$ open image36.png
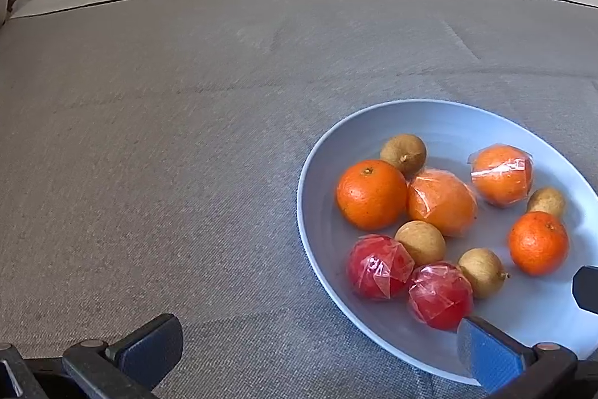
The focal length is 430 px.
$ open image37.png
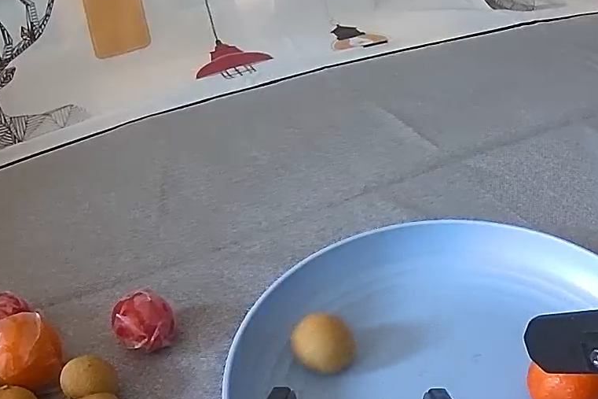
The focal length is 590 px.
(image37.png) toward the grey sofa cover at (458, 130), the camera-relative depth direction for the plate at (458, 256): farther
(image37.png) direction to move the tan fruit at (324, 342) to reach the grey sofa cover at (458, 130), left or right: right
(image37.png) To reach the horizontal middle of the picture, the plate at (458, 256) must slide left.
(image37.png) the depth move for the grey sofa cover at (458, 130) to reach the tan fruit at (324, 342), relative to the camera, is closer
